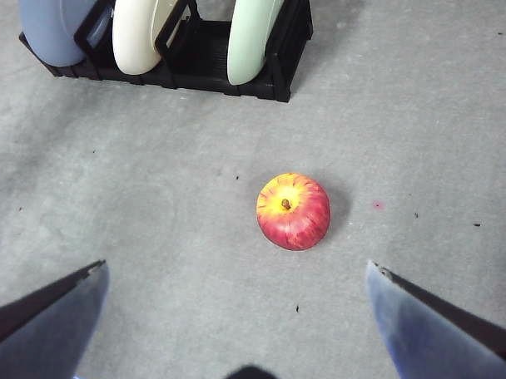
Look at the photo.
To be level with the apple, the gripper must still advance 21 centimeters.
The left/right displacement of the apple relative to the tool tip is 4 centimeters right.
